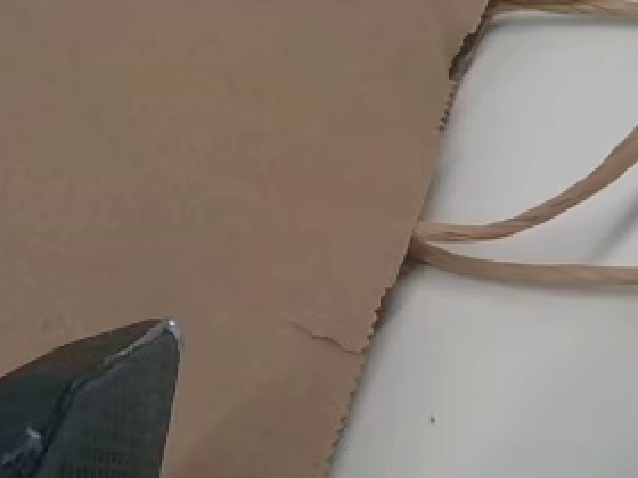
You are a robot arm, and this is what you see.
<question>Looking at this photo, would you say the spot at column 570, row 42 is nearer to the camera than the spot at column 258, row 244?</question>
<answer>No</answer>
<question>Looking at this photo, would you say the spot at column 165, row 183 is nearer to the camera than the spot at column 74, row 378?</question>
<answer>No</answer>
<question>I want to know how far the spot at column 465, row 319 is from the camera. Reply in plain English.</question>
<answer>It's about 14.7 cm away.</answer>
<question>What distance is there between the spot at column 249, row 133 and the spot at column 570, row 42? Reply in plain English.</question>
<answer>Close to 8.2 cm.</answer>
